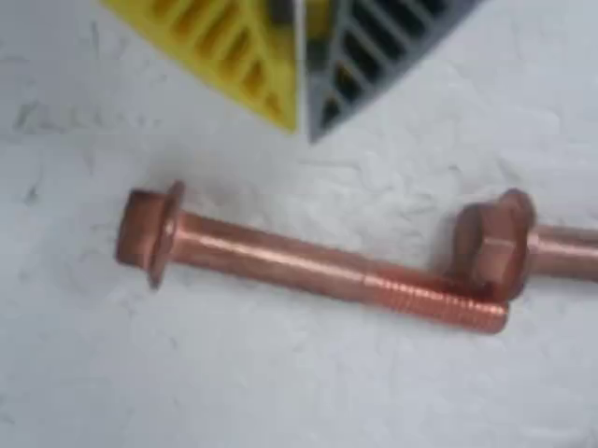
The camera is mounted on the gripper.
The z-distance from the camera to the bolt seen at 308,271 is 5.4 inches.
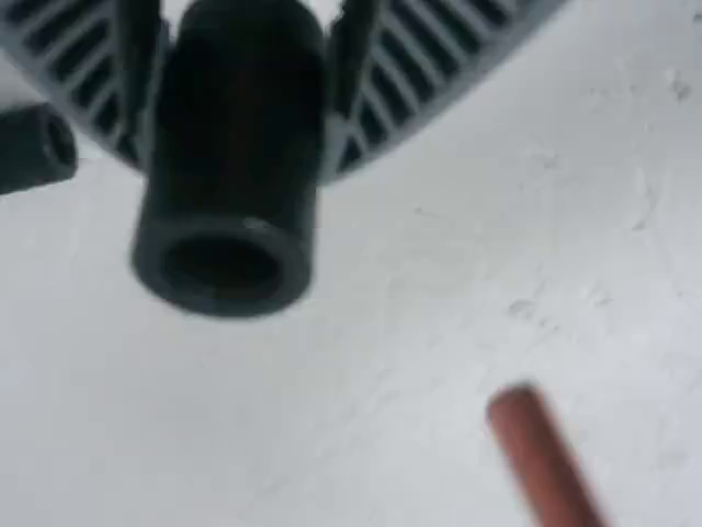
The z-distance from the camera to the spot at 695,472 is 7.5 inches.
